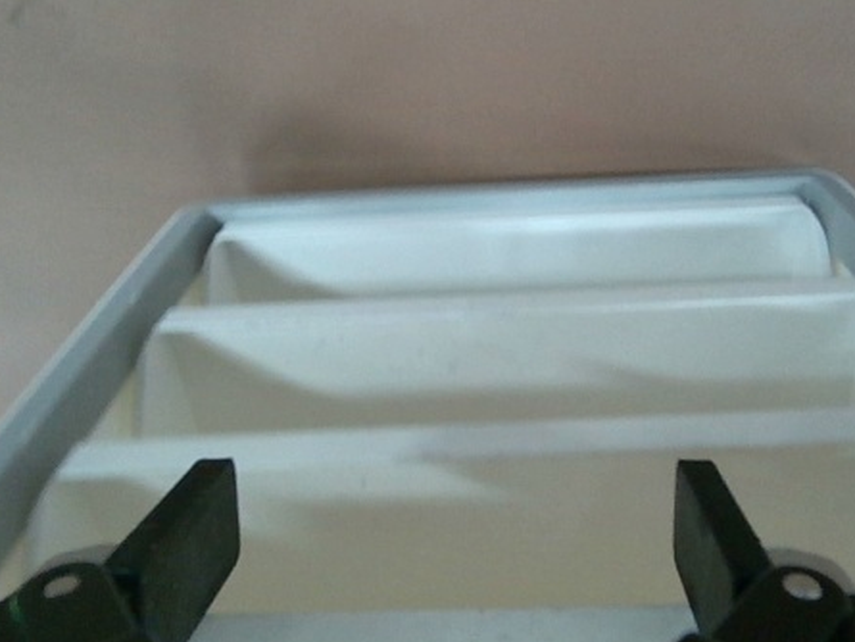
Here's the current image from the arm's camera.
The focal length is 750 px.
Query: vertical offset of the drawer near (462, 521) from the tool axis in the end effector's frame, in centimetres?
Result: 2 centimetres down
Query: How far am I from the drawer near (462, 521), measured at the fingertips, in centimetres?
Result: About 4 centimetres
